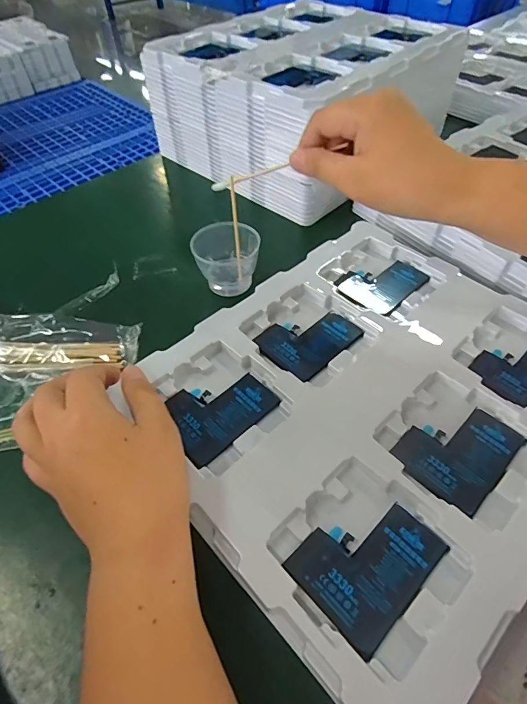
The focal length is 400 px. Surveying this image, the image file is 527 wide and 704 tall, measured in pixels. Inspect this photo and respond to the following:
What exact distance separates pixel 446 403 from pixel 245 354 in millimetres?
157

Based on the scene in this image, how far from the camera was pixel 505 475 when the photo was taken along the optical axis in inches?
10.39

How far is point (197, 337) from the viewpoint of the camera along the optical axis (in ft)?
1.099

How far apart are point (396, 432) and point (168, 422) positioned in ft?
0.514

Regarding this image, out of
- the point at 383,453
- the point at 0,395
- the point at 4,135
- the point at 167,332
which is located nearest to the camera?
the point at 383,453

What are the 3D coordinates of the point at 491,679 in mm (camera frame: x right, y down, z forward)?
(131, 188, 232)

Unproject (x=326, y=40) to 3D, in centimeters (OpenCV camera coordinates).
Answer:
(8.1, -40.3, 52.5)

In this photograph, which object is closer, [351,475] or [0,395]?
[351,475]

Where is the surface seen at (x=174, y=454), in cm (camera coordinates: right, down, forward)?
(-5.1, 5.9, 23.2)

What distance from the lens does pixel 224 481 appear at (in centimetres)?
26.1

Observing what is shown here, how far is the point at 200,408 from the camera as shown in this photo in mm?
301

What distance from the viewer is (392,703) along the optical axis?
19.0cm

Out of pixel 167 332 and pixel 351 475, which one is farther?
pixel 167 332

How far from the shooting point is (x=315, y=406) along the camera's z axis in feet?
0.961

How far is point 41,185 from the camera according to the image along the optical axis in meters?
1.685

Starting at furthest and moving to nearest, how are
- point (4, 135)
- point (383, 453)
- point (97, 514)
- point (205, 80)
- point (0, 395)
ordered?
point (4, 135) → point (205, 80) → point (0, 395) → point (383, 453) → point (97, 514)

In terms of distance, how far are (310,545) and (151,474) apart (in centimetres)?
10.4

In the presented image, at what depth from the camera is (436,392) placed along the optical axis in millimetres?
310

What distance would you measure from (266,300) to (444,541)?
8.89 inches

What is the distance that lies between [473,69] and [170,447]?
2.695 feet

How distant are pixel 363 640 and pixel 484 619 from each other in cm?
6.4

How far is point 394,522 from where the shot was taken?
0.248m

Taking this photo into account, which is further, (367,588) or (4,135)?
(4,135)
